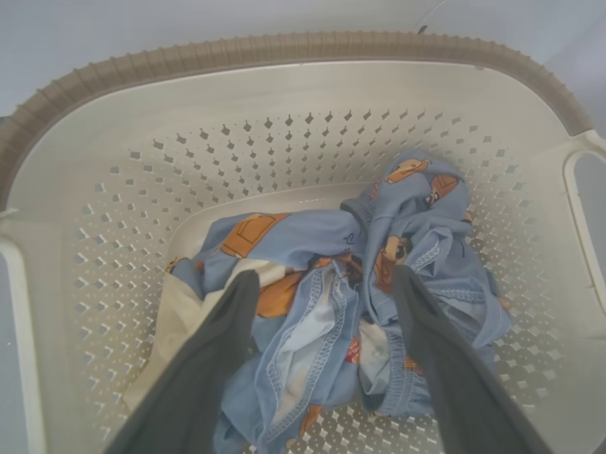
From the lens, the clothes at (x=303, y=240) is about 174 millimetres away.
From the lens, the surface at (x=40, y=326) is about 139 millimetres away.
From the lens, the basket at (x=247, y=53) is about 146 millimetres away.
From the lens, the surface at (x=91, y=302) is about 165 millimetres away.
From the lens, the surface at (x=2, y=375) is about 244 millimetres away.
